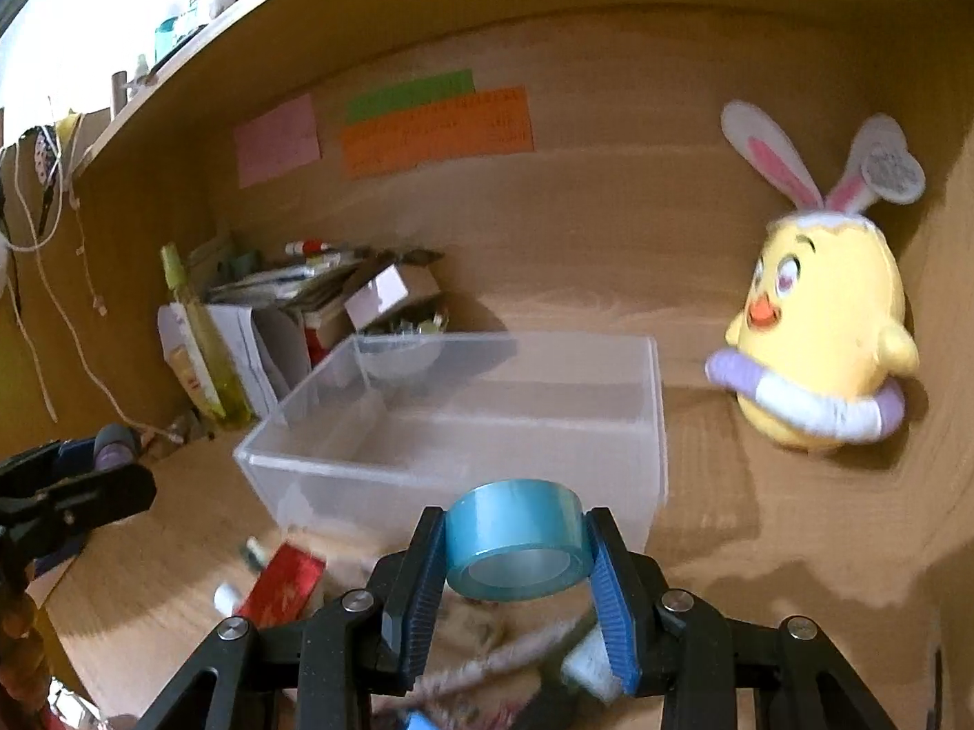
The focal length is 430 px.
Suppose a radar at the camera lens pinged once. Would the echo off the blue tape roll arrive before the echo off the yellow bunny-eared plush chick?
yes
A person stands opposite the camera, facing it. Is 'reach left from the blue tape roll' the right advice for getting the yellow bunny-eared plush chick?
yes
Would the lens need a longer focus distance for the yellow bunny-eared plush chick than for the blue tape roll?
yes
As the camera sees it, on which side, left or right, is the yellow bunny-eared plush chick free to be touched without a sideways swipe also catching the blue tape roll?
right
